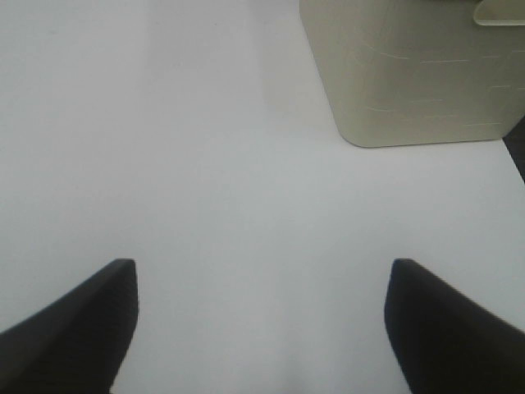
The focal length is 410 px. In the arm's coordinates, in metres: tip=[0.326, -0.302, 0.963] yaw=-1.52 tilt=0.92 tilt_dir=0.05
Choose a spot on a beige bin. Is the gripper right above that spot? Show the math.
Beige bin: at (410, 69)
Going straight down, the gripper lands at: (255, 381)
Gap right in the image ≈ 0.135 m
Gap up in the image ≈ 0.236 m
Image right, in the arm's axes = (cos(yaw), sin(yaw)) = (cos(-1.52), sin(-1.52)) = (0.051, -0.999)
Image up, in the arm's axes = (-sin(yaw), cos(yaw)) = (0.999, 0.051)
Move = gap right * image right + gap up * image up = 0.135 * (0.051, -0.999) + 0.236 * (0.999, 0.051) = (0.243, -0.123) m
Goal = tip + move = (0.326, -0.302) + (0.243, -0.123) = (0.569, -0.425) m
Distance to move = sqrt(0.243^2 + (-0.123)^2) = 0.272 m
Lined up (within 0.02 m)? 0.272 >= 0.02, so no
